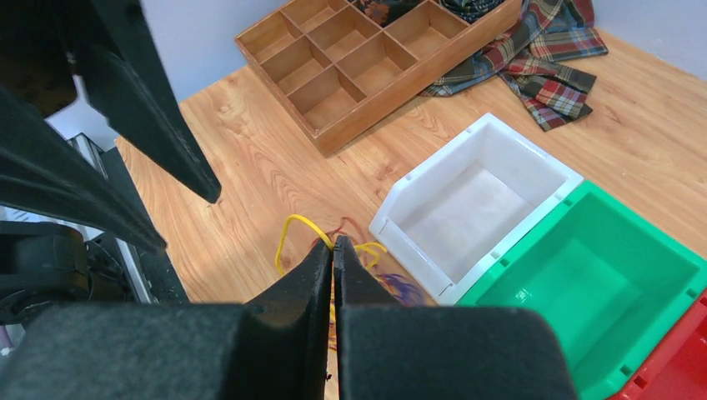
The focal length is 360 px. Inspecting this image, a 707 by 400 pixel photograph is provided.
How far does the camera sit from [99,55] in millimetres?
132

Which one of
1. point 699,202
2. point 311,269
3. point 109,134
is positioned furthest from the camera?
point 109,134

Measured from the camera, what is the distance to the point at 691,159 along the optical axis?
427 millimetres

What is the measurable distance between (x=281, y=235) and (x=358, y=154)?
15.0cm

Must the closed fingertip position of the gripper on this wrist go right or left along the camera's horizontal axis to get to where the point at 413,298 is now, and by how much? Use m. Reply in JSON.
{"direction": "right", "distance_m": 0.074}

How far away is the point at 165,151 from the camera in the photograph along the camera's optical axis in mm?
159

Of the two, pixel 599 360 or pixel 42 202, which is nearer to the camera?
pixel 42 202

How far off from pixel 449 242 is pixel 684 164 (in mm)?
301

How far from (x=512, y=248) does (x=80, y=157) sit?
1.034 ft

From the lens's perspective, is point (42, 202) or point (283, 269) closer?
point (42, 202)

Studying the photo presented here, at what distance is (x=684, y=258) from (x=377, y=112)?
13.66 inches

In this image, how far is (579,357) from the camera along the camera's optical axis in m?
0.34

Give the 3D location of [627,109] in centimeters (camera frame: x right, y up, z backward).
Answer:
(36.9, 11.8, -47.2)

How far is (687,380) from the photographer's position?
1.051 feet

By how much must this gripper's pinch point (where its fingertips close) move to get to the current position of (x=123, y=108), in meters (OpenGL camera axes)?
(-0.090, 0.057, -0.002)

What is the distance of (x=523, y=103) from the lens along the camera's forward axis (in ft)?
1.61

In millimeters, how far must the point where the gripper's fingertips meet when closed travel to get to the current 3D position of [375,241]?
278

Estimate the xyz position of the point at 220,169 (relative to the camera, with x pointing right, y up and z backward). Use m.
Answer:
(-0.182, 0.040, -0.502)

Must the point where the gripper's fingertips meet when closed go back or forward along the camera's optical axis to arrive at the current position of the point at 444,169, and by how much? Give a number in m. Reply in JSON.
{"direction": "forward", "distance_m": 0.252}

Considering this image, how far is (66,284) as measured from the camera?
307 mm

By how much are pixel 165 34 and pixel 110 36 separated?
491 mm

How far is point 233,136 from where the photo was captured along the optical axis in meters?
0.53

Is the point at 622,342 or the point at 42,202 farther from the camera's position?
the point at 622,342

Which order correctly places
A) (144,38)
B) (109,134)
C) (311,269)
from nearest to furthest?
(311,269), (144,38), (109,134)

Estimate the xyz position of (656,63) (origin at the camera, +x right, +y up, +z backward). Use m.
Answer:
(0.434, 0.190, -0.503)

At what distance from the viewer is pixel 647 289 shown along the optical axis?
34.6 cm

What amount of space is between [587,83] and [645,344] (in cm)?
36.2
